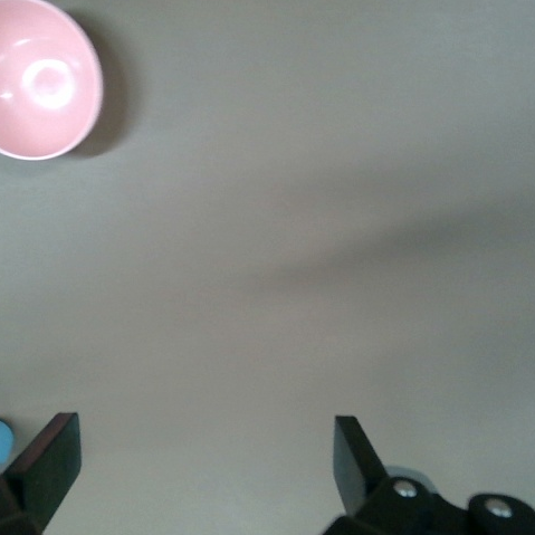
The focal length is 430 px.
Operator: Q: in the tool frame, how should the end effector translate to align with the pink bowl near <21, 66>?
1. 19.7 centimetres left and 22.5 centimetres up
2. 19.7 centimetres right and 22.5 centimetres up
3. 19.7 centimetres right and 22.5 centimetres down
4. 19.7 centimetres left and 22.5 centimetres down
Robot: 1
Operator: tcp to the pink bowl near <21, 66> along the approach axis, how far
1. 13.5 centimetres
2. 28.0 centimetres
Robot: 2
